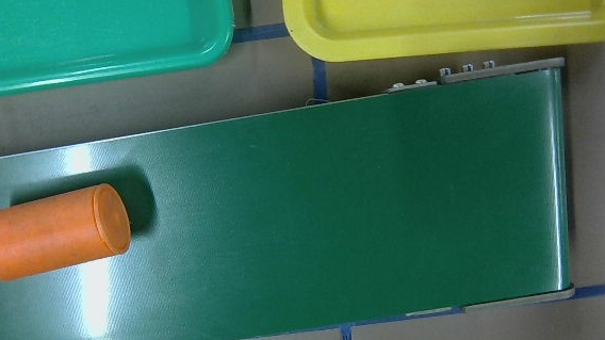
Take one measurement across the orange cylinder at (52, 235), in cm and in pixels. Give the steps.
Actual size: about 4.4 cm
Edges: (43, 199), (60, 268)
Size in pixels = sqrt((60 - 43)^2 + (268 - 199)^2) = 71 px
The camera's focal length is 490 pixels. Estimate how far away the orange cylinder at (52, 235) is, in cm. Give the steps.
Depth = focal length * actual size / size in pixels = 490 * 4.4 / 71 = 30.4 cm
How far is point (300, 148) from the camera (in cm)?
31.9
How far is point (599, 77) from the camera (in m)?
0.374
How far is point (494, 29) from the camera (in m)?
0.342
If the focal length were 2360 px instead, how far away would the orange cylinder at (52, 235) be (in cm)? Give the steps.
Depth = focal length * actual size / size in pixels = 2360 * 4.4 / 71 = 146.3 cm
